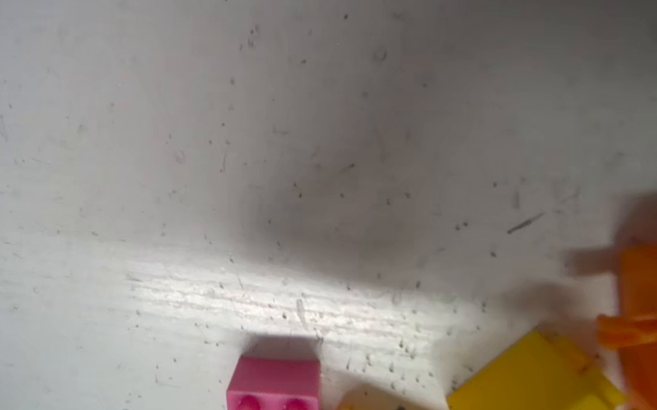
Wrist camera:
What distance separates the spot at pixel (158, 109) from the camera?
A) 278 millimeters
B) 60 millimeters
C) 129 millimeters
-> C)
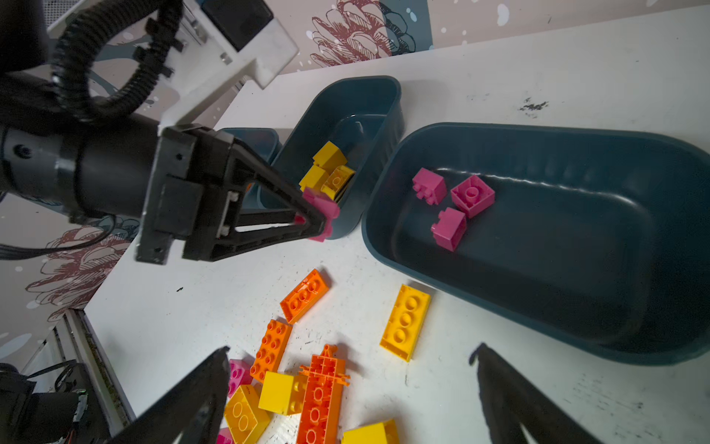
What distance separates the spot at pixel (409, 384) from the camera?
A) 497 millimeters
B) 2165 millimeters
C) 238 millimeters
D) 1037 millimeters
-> C)
